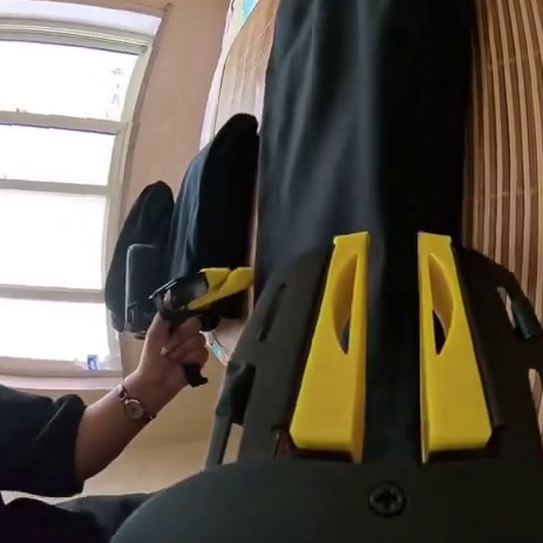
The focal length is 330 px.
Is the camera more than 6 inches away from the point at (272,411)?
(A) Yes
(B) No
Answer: B
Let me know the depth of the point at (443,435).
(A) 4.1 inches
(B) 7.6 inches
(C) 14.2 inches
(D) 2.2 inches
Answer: D
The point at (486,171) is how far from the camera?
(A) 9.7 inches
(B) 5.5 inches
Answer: B
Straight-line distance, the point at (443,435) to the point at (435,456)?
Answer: 0.2 inches
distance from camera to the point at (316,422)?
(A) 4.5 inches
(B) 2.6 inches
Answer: B
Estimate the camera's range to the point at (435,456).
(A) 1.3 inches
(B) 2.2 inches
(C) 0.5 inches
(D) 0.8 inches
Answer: B
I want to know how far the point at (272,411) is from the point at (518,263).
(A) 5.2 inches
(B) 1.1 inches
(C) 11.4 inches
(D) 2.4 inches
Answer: A
